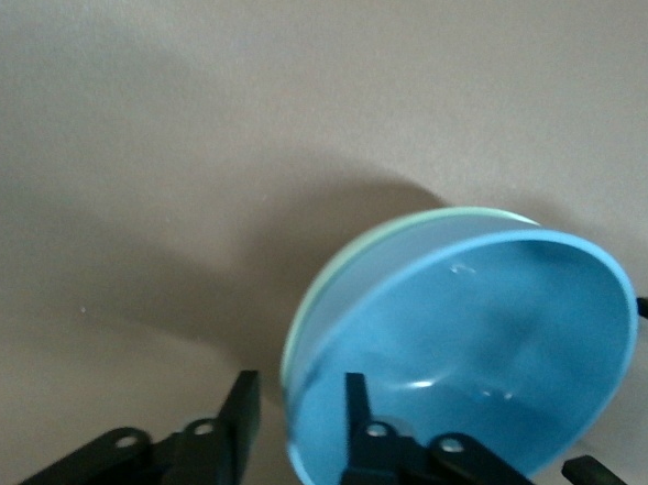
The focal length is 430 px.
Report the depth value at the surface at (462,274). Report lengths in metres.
0.199
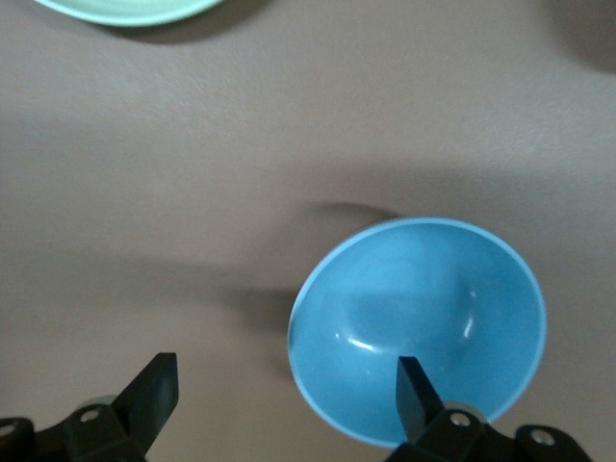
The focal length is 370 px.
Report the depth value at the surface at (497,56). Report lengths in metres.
0.212
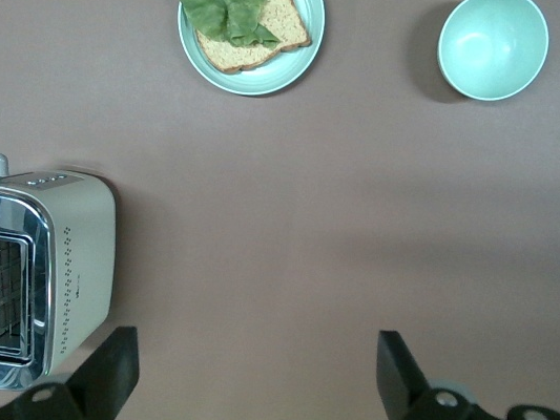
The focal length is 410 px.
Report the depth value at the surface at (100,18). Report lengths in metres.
0.578
